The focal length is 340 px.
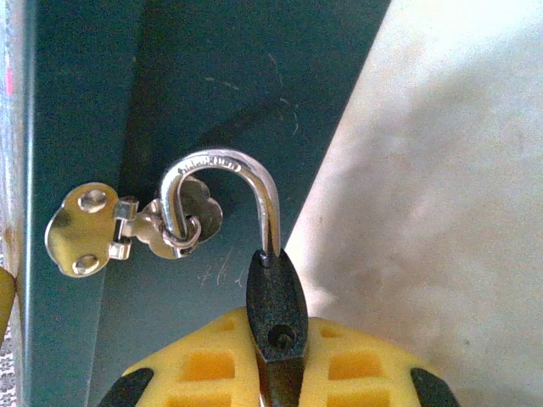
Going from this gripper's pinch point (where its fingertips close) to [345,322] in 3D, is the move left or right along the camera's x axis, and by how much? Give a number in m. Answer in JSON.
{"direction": "right", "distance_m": 0.021}

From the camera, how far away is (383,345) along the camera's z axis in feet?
0.238

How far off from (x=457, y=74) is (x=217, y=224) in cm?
7.1

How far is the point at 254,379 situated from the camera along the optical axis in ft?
0.213

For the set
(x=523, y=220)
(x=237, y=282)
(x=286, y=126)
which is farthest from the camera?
(x=237, y=282)

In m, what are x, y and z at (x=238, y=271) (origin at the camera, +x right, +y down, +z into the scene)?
(-0.011, 0.023, 0.117)

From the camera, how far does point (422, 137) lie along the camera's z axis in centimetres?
7.9

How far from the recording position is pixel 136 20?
2.39 inches

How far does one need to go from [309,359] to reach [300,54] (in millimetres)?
71

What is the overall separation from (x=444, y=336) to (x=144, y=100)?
8.6cm

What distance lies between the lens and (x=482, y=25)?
0.069 meters

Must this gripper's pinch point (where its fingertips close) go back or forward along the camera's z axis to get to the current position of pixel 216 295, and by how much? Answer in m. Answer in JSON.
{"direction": "forward", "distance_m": 0.025}

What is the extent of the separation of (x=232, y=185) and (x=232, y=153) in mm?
19

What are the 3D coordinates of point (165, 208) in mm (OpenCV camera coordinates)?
(-26, 0, 82)

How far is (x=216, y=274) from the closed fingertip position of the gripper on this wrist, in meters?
0.031

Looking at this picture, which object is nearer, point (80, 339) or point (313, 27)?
point (313, 27)

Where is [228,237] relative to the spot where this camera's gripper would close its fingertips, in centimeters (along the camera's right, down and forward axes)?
(-1.4, -2.5, 1.4)

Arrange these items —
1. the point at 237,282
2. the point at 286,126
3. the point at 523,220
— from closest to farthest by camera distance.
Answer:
the point at 523,220, the point at 286,126, the point at 237,282

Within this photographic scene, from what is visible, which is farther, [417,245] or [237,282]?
[237,282]

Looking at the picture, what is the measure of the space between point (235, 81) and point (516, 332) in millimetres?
81

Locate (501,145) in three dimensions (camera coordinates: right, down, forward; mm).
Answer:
(47, -13, 67)

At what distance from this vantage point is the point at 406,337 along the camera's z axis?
0.085 metres

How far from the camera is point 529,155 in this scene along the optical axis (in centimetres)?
6.4

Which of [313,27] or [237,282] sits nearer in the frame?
[313,27]

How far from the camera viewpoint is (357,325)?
0.315ft

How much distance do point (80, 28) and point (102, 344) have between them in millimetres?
93

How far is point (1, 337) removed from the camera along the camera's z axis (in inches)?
3.77
